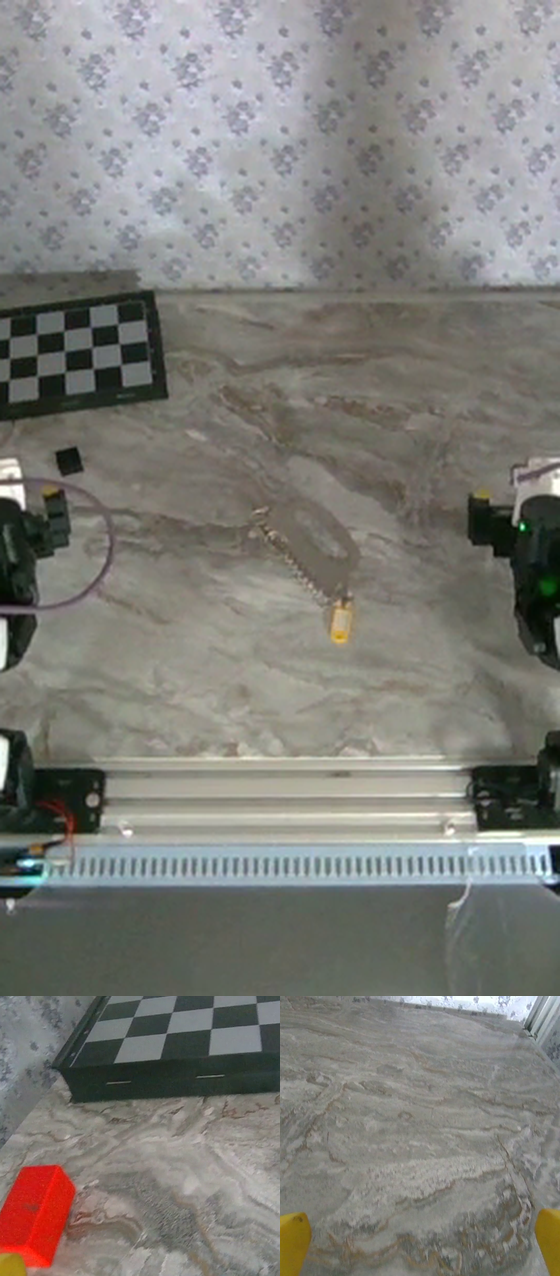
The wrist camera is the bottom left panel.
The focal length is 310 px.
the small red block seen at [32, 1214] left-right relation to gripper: left
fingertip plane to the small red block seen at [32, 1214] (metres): 0.080
